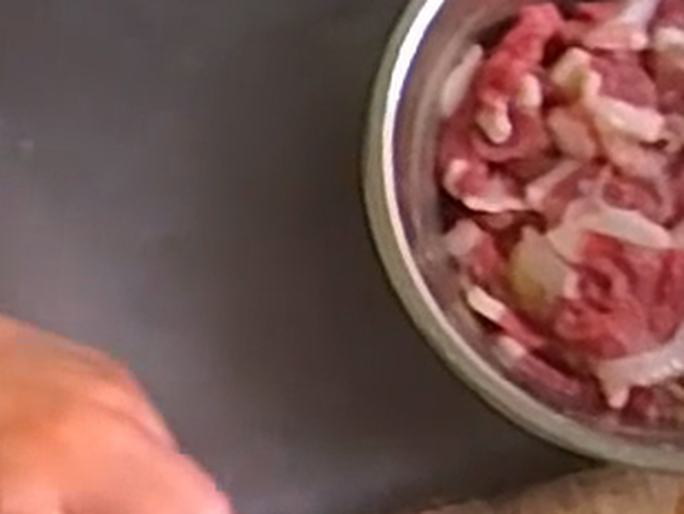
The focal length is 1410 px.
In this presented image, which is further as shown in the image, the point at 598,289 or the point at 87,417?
the point at 598,289

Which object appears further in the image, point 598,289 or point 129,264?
point 129,264

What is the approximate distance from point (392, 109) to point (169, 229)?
109mm

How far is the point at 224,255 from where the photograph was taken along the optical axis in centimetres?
49.2

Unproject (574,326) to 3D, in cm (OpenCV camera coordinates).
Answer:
(7.3, 2.2, 43.9)

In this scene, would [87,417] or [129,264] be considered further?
[129,264]

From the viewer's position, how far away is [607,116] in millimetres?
446

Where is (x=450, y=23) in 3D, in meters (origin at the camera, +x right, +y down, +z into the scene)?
(0.034, -0.074, 0.450)

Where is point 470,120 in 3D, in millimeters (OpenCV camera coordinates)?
(41, -44, 457)

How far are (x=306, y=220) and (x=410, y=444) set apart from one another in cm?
8.7

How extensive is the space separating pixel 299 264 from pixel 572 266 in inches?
3.88

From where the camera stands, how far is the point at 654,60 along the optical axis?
1.512 feet

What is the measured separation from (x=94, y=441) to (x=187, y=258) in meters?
0.130

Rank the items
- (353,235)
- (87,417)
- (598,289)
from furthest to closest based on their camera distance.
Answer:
(353,235) > (598,289) > (87,417)

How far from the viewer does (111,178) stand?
0.501 m

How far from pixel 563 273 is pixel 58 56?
7.80 inches

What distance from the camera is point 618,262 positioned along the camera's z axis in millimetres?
440

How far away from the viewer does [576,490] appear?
43.5cm

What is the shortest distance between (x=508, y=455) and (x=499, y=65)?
4.91 inches

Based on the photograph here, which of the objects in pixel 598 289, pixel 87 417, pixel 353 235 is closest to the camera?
pixel 87 417

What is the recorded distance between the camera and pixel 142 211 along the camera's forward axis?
499 millimetres

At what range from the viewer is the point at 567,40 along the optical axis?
46.1 centimetres

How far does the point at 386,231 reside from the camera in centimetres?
41.9
